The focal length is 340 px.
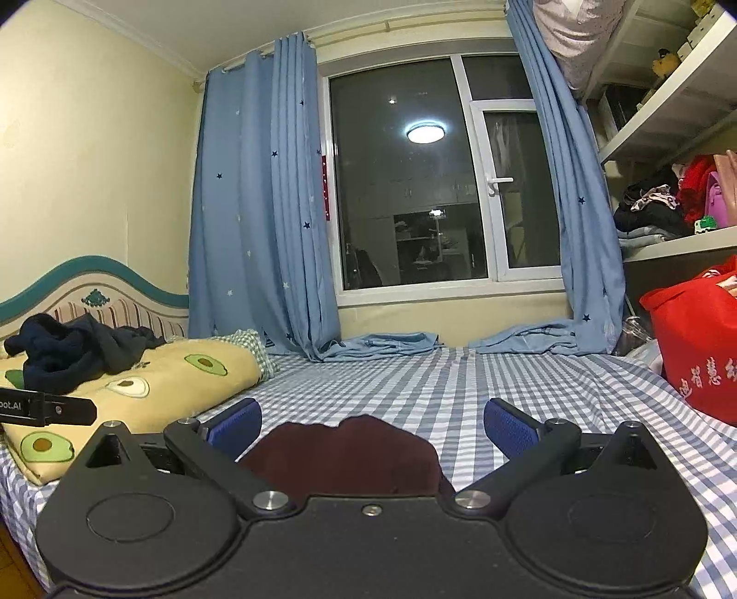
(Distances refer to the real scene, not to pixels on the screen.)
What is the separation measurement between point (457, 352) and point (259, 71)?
1.937 m

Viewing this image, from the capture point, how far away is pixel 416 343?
156.8 cm

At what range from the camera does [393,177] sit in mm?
1726

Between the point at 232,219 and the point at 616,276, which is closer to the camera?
the point at 616,276

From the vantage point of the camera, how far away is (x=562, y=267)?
1.293 metres

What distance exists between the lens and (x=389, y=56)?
1572mm

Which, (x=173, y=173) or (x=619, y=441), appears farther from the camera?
(x=173, y=173)

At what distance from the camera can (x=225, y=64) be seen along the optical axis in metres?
1.667

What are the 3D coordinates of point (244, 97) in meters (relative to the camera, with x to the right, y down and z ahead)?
(-0.762, -1.293, 1.618)

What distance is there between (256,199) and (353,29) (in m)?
1.201

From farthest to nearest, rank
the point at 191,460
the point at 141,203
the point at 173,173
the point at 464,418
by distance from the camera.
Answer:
the point at 173,173, the point at 141,203, the point at 464,418, the point at 191,460

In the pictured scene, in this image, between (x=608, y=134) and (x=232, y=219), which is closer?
(x=608, y=134)

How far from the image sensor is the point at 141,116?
1.379 m

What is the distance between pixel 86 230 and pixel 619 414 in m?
2.005

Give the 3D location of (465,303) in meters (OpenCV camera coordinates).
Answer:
(0.431, -0.062, 1.565)

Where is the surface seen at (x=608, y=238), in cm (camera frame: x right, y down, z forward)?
(91.8, -30.4, 109.0)

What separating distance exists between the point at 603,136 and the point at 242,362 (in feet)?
6.223

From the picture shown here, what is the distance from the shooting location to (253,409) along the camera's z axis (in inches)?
4.69

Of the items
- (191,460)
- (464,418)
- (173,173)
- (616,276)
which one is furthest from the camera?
(173,173)

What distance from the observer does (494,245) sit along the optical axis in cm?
157.9

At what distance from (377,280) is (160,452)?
1.712 meters

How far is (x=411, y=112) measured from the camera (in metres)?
1.664

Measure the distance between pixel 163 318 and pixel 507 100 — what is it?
2185mm
